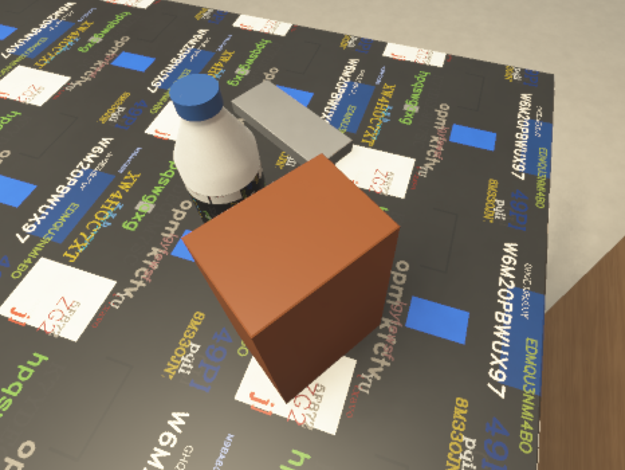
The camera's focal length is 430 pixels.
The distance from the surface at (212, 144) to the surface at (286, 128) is 19.5 centimetres.
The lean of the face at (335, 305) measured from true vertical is 0 deg.
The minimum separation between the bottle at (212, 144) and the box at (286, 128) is 6.7 centimetres.
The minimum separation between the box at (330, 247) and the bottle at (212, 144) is 4.5 centimetres.
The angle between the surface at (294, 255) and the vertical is 90 deg.
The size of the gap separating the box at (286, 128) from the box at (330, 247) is 10.3 centimetres.
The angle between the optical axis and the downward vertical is 31 deg.
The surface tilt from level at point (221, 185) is 89 deg.
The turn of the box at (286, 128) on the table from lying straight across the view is 47 deg.
